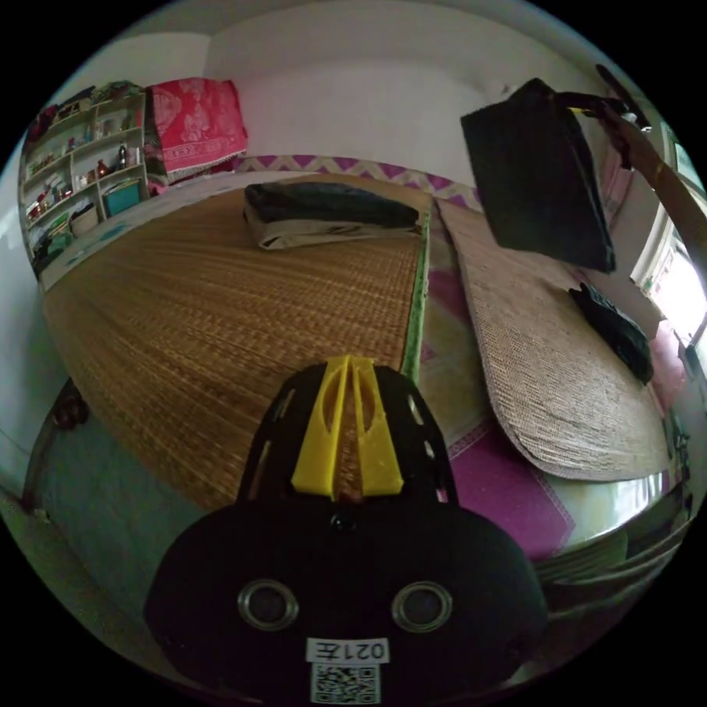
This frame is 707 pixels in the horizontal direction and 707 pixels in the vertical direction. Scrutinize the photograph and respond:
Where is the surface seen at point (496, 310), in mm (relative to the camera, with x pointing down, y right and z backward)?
(-83, 271, -363)

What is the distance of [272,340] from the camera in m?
0.232

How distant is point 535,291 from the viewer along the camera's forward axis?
49.7cm

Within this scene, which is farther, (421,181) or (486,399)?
(421,181)

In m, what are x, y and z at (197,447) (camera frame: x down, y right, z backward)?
(0.078, -0.131, -0.147)

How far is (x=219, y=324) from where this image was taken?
0.236 m

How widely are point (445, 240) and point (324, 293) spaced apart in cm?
53.8

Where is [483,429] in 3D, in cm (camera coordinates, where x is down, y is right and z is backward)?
(8.8, 15.0, -22.0)

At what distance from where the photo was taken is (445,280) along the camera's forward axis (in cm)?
42.9

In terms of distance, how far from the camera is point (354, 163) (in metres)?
1.424

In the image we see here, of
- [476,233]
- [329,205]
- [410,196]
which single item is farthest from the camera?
[410,196]

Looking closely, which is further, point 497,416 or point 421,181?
point 421,181

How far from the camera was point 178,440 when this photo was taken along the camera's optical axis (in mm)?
147

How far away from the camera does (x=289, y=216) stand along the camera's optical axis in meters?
0.360

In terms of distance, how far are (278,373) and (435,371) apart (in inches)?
7.34

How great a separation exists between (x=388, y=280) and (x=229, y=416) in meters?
0.296

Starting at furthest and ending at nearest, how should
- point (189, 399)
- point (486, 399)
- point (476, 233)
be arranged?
point (476, 233)
point (486, 399)
point (189, 399)

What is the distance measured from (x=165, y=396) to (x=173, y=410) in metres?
0.021

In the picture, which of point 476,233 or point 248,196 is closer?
point 248,196

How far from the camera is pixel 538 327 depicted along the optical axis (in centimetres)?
36.3

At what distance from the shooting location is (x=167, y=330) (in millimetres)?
218

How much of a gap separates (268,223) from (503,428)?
48.5 centimetres

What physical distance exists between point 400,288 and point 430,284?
111 mm
